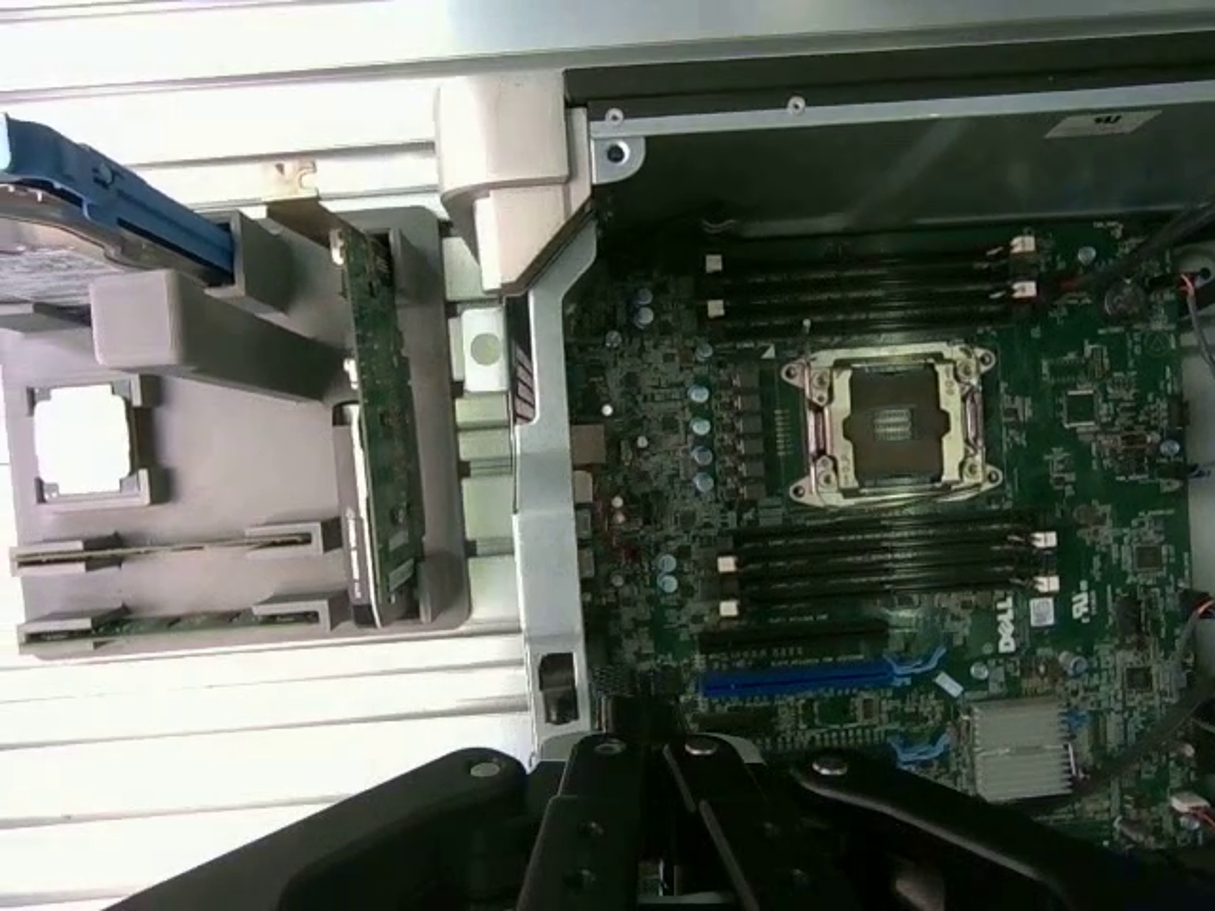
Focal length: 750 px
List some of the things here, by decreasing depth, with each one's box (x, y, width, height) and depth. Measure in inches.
1. green expansion card: [568, 222, 634, 624], 13.9 in
2. green expansion card: [332, 228, 91, 396], 11.8 in

